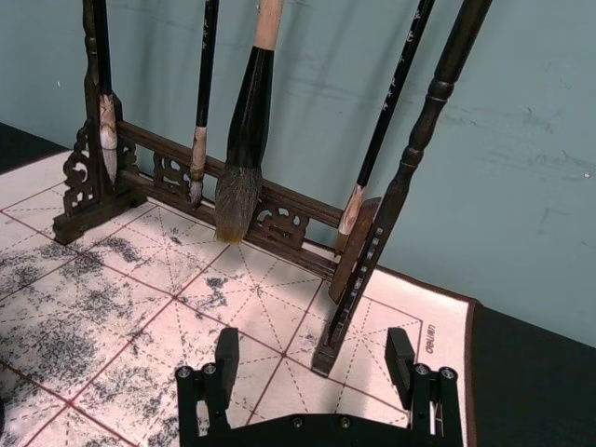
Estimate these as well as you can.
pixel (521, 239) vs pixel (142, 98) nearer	pixel (521, 239)
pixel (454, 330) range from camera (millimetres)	336
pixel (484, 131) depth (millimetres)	312
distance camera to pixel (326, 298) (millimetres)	337
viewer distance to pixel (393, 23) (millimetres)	295
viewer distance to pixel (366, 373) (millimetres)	280
